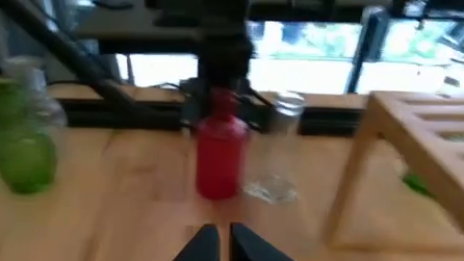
If the green vase @ (24, 159) were packed so it is in the same image column as the red bottle @ (221, 129), would that mean pushing it left? -> No
Which way, right or left, should you tell someone standing in front of the camera and facing it to turn so the green vase @ (24, 159) is straight ahead? -> Right
